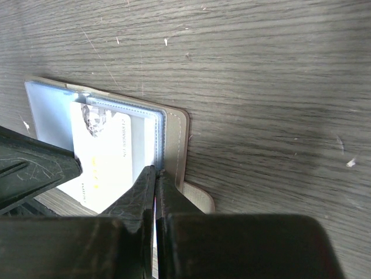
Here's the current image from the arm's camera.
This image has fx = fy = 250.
Operator: What is the forward (approach-axis) distance from the jaw tips to the card at (103, 154)? A rough figure will do.
Robot: 2 cm
Operator: Figure out whether the card at (103, 154) lies left or right of the hand.
Robot: left
